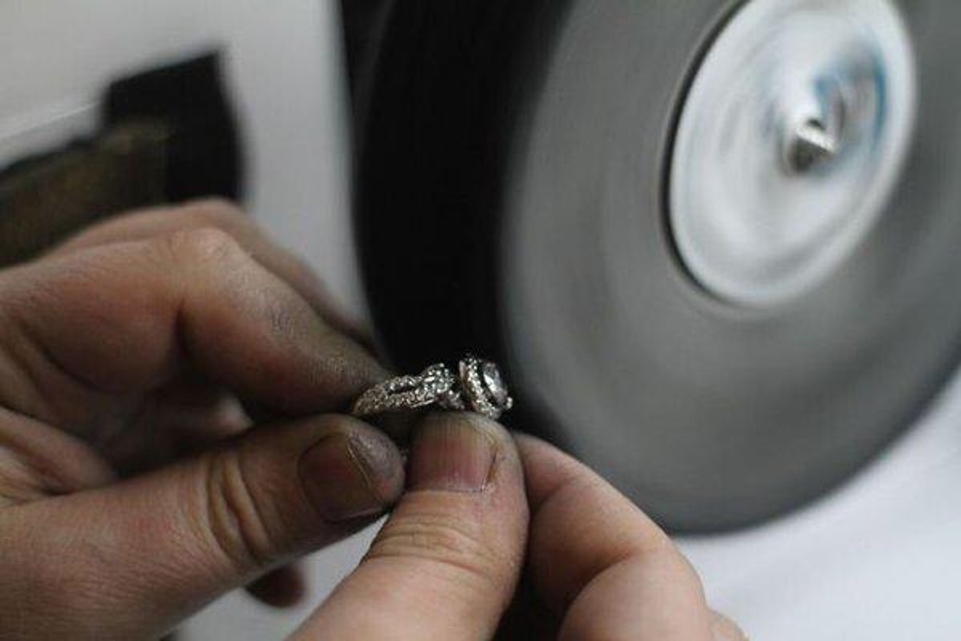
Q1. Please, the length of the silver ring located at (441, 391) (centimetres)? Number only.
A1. 2.3

